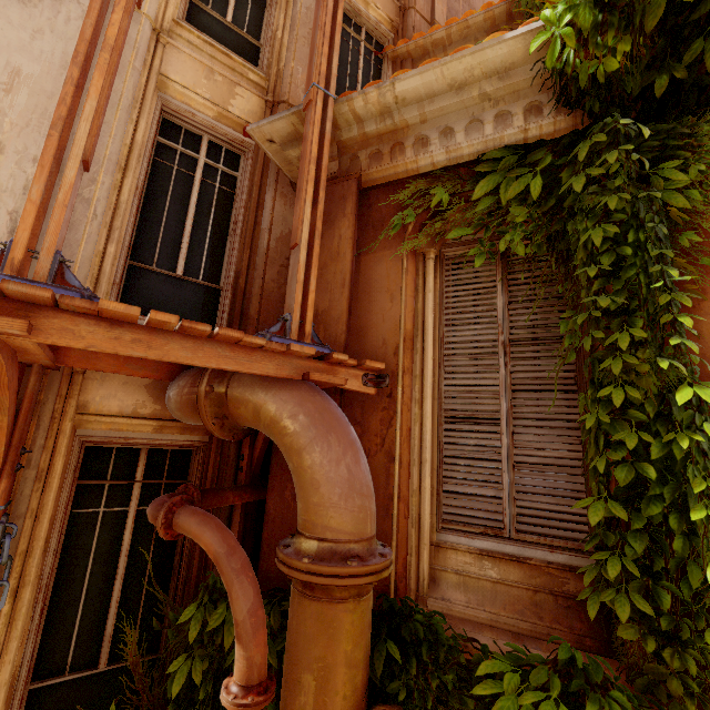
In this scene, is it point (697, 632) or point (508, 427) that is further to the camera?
point (508, 427)

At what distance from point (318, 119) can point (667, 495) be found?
3.76 metres

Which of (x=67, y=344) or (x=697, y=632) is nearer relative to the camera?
(x=67, y=344)

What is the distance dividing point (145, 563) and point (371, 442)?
2.61m

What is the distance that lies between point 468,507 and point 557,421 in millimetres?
1051

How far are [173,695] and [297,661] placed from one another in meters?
1.30

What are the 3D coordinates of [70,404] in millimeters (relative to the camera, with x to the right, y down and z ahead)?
(-2519, 437, 3143)

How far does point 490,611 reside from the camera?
2.61 metres

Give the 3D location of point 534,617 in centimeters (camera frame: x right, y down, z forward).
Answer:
(127, 186, 251)

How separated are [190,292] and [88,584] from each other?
303cm

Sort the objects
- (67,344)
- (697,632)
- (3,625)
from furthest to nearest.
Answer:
1. (3,625)
2. (697,632)
3. (67,344)

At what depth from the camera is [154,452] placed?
3.72 m

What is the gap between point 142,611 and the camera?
346 centimetres

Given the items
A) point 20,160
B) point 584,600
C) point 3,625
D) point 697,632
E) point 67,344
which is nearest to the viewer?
point 67,344

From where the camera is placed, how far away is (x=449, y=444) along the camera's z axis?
3.12m

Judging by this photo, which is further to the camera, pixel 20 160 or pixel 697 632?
pixel 20 160

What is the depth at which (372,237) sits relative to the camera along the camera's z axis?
3.64 meters

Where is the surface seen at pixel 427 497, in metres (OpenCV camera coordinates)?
(0.60, 1.19, 2.95)

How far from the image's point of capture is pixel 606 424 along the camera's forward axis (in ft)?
7.75

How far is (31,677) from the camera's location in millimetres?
2975

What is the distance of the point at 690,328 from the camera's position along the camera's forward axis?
2.23 metres

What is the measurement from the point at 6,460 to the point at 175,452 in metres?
1.44

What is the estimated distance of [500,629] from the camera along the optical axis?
253 centimetres
